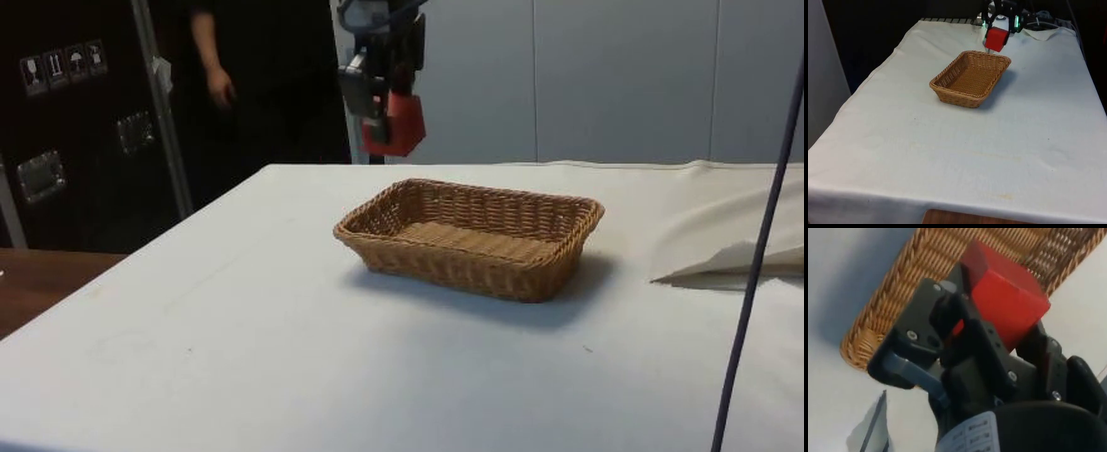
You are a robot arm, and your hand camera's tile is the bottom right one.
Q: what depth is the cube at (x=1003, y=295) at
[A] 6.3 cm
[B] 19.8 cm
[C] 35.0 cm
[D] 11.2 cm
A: [B] 19.8 cm
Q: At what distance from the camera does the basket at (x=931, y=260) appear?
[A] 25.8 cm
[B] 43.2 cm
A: [B] 43.2 cm
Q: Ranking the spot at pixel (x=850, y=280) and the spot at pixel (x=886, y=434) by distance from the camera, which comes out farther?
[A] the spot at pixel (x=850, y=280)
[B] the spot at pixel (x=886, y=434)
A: [B] the spot at pixel (x=886, y=434)
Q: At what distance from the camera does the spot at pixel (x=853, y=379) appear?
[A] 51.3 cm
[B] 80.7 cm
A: [A] 51.3 cm
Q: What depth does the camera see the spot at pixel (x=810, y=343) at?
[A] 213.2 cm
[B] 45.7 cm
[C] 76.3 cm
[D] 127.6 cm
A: [B] 45.7 cm
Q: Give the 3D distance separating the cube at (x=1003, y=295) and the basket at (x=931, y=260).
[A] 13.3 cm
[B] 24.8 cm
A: [B] 24.8 cm
